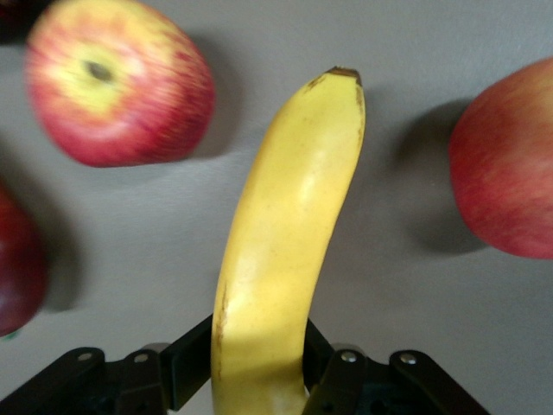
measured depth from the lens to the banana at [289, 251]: 10.9 cm
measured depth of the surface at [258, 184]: 11.2 cm
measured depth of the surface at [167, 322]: 21.4 cm
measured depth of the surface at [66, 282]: 21.7 cm
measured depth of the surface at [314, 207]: 10.9 cm
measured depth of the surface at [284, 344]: 11.3 cm
